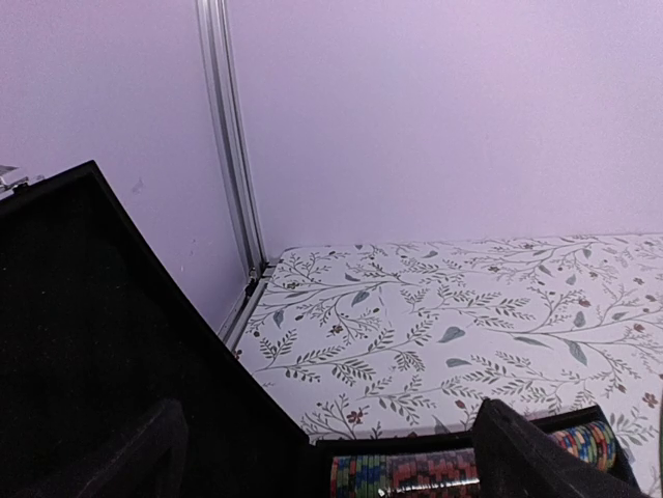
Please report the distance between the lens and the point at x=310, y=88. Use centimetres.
43.7 centimetres
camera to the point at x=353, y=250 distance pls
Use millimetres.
515 millimetres
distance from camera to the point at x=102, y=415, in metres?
0.104 metres
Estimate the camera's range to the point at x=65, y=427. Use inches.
3.5 inches
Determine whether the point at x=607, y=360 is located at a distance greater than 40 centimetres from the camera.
no
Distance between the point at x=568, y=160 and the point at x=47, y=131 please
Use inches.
23.5 inches
